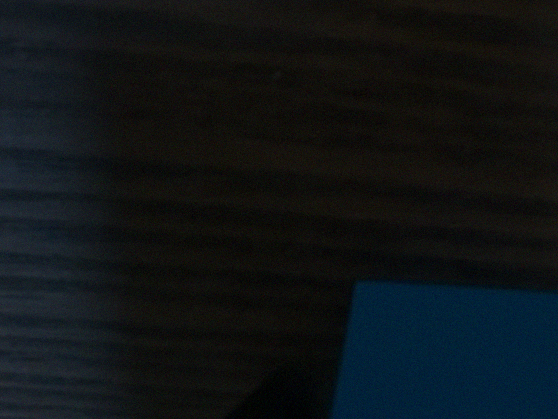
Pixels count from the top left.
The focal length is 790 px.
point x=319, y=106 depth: 8.7 centimetres.
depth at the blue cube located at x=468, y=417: 7.1 centimetres.
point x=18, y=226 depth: 9.9 centimetres.
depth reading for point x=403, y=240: 9.2 centimetres.
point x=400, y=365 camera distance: 7.9 centimetres.
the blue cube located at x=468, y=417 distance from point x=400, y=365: 1.0 centimetres.
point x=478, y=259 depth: 9.1 centimetres.
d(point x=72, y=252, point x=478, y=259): 4.8 centimetres.
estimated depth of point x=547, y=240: 8.9 centimetres.
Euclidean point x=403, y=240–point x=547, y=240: 1.7 centimetres.
